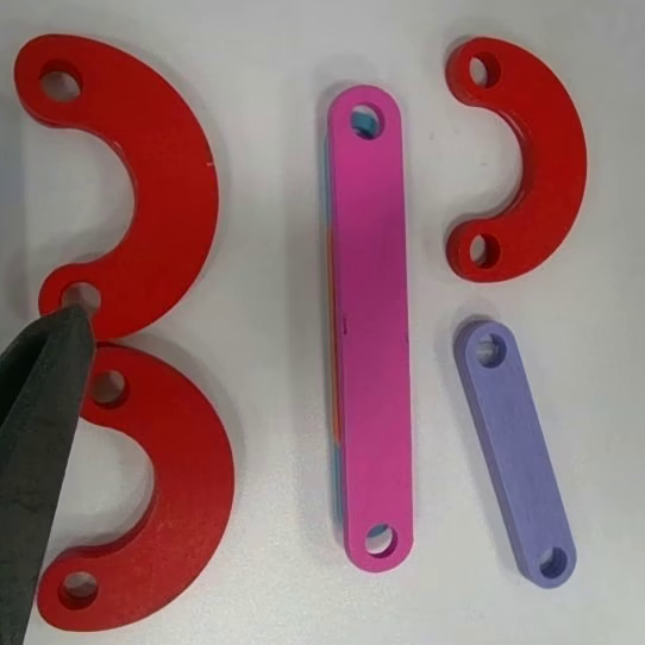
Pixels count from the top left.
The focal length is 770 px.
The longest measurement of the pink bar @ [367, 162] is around 13.1 cm.
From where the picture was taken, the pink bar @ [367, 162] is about 20.4 cm away.
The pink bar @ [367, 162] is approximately 2.1 cm in width.
